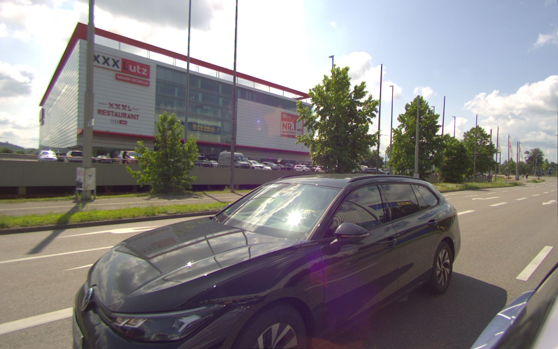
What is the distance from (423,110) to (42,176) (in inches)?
1421

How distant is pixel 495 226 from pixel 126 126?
71713mm

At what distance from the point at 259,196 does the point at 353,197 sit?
1.14 m

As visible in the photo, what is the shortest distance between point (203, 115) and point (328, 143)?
6020cm

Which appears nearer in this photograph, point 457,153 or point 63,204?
point 63,204

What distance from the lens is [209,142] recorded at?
74288 mm

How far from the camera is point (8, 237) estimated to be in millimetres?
6407

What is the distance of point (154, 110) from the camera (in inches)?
2768

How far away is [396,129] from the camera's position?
113 feet

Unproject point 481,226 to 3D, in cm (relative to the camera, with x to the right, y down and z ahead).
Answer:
(576, 151, 808)

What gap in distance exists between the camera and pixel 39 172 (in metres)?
15.2

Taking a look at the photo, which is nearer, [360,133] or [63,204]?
[63,204]

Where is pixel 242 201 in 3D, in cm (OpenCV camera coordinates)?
(-40, 36, 353)

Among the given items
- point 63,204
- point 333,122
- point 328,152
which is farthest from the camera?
point 328,152

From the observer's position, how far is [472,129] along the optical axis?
176 ft

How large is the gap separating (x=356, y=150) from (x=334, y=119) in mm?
3004

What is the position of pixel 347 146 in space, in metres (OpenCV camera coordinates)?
(5.95, -1.96, 23.84)

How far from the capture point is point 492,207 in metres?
13.0

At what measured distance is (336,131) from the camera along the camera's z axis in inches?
954

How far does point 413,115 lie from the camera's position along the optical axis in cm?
3418

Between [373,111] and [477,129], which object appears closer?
[373,111]

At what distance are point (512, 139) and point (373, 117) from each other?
68.4 meters

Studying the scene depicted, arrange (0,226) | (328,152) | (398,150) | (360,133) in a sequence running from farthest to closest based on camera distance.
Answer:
(398,150), (328,152), (360,133), (0,226)
